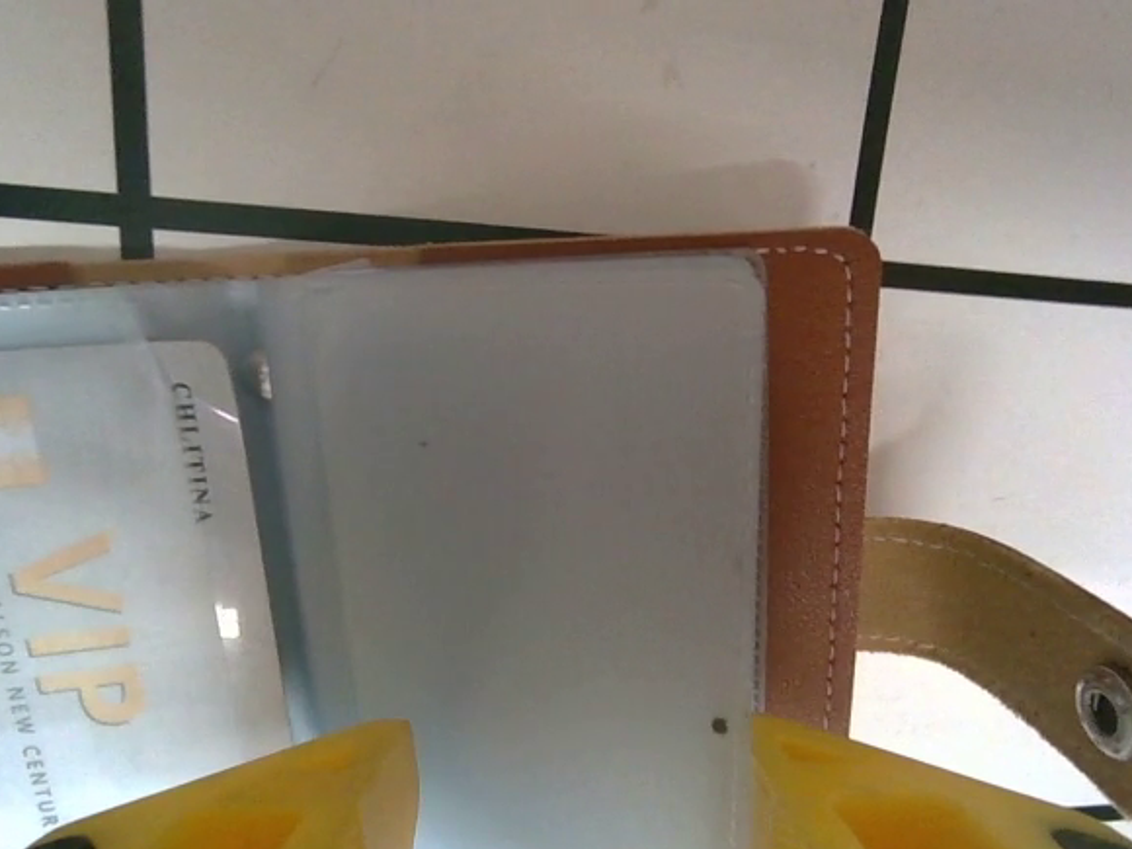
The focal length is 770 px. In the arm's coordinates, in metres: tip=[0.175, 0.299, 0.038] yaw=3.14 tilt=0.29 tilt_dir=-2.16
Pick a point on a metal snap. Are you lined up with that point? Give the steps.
Metal snap: at (1117, 740)
Spot straight below the gripper: (554, 721)
Error right in the picture ≈ 0.068 m
Error up in the picture ≈ -0.001 m
Picture right, in the arm's axes = (cos(yaw), sin(yaw)) = (cos(3.14), sin(3.14)) = (-1.000, 0.002)
Picture up, in the arm's axes = (-sin(yaw), cos(yaw)) = (-0.002, -1.000)
Move = error right * picture right + error up * picture up = 0.068 * (-1.000, 0.002) + (-0.001) * (-0.002, -1.000) = (-0.068, 0.001) m
Target = tip + move = (0.175, 0.299) + (-0.068, 0.001) = (0.107, 0.300) m
Distance to move = sqrt((-0.068)^2 + 0.001^2) = 0.068 m
Lined up (within 0.02 m)? 0.068 >= 0.02, so no
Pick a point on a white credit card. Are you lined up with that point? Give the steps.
White credit card: at (102, 662)
Spot straight below the gripper: (554, 721)
Error right in the picture ≈ -0.058 m
Error up in the picture ≈ 0.010 m
Picture right, in the arm's axes = (cos(yaw), sin(yaw)) = (cos(3.14), sin(3.14)) = (-1.000, 0.002)
Picture up, in the arm's axes = (-sin(yaw), cos(yaw)) = (-0.002, -1.000)
Move = error right * picture right + error up * picture up = -0.058 * (-1.000, 0.002) + 0.010 * (-0.002, -1.000) = (0.058, -0.010) m
Target = tip + move = (0.175, 0.299) + (0.058, -0.010) = (0.233, 0.289) m
Distance to move = sqrt(0.058^2 + (-0.010)^2) = 0.059 m
Lined up (within 0.02 m)? 0.059 >= 0.02, so no
